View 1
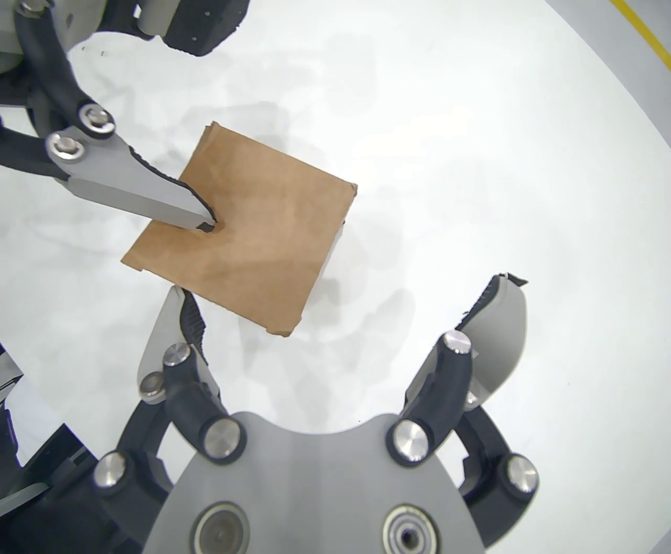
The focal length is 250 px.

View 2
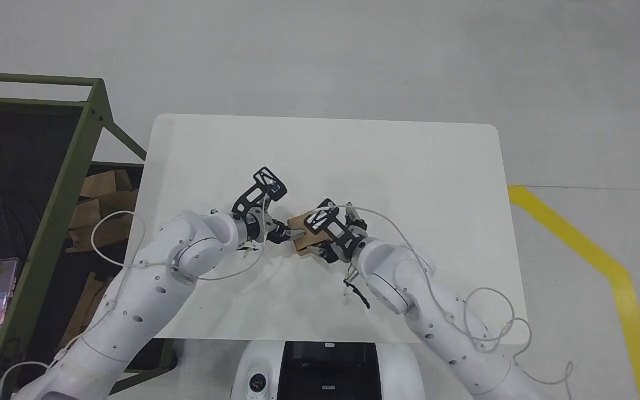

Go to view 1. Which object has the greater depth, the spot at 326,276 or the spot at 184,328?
spot at 326,276
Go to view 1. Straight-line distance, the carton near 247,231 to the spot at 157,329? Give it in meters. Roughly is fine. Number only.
0.05
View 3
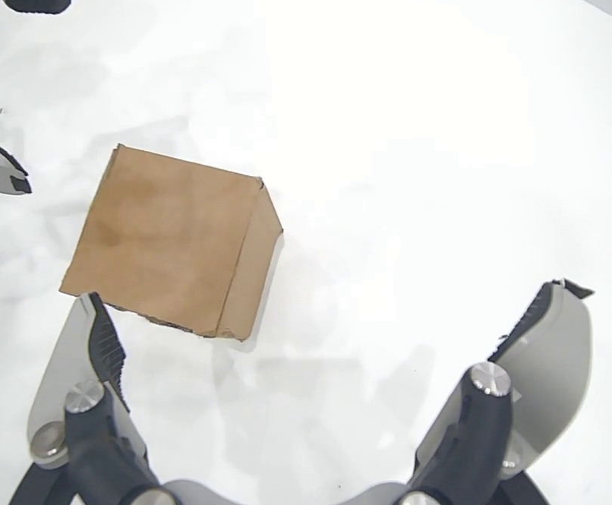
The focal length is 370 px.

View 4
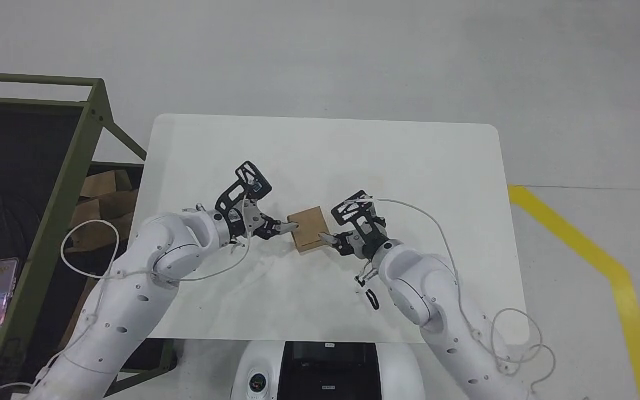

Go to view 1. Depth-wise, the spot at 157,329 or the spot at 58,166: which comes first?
spot at 58,166
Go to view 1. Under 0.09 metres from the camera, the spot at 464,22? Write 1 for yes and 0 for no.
0
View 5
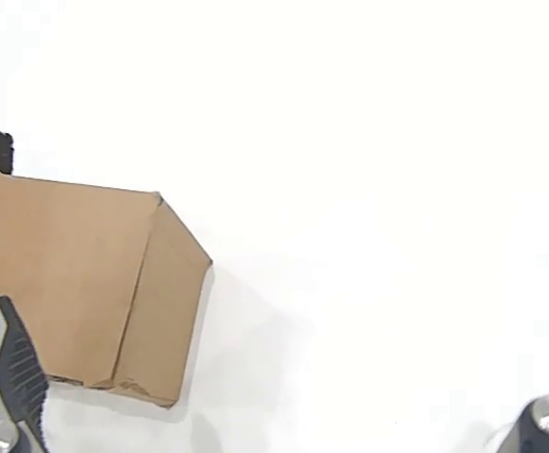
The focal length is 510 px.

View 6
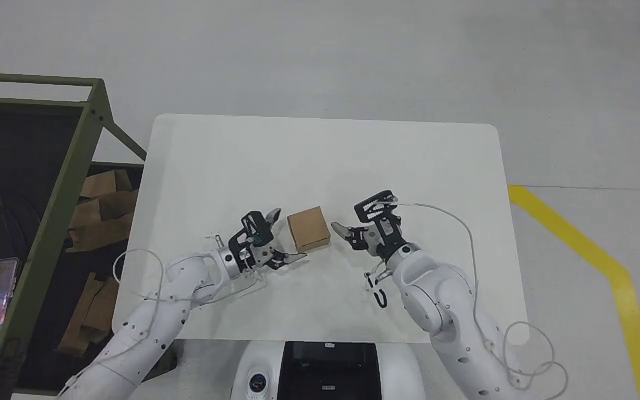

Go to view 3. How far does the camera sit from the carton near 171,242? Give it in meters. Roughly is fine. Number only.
0.17
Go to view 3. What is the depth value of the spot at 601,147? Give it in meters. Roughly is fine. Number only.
0.26
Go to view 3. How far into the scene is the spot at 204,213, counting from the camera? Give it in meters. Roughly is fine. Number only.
0.18
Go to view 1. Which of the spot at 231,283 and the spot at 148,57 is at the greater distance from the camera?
spot at 148,57
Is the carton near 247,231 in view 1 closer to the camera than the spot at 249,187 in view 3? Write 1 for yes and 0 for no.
1
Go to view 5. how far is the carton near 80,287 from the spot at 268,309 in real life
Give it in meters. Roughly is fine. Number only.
0.10
